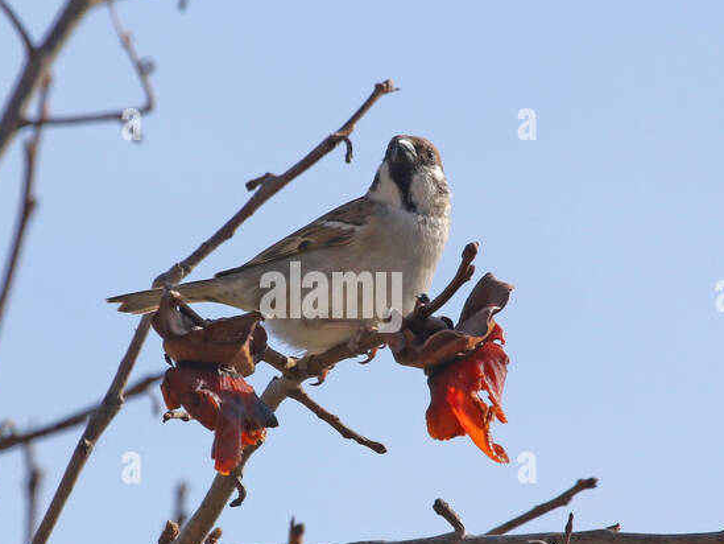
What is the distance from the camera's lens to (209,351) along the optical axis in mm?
2488

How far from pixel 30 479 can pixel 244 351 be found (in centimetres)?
253

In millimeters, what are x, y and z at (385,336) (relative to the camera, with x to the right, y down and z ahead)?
(37, 100, 2603)

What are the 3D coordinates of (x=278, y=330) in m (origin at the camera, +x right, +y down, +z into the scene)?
(-0.28, 0.20, 5.69)

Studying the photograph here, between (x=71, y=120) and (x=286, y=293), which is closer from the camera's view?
(x=71, y=120)

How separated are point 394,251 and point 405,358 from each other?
3.51 metres

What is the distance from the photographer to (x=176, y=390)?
2460 mm

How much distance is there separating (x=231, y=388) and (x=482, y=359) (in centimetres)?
40

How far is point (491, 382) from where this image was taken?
258cm

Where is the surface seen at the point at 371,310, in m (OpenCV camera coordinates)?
(0.03, 0.13, 5.47)

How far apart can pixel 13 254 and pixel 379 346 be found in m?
2.14

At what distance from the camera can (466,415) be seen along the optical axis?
257 centimetres

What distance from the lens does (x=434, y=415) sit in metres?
2.57

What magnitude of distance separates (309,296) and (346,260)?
63 cm

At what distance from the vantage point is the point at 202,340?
2484mm

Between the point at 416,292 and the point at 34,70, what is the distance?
164 centimetres

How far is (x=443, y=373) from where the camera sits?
2.59 metres

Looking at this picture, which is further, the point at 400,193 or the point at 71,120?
the point at 400,193

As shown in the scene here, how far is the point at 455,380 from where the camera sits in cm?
258

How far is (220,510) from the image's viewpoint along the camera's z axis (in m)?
2.59
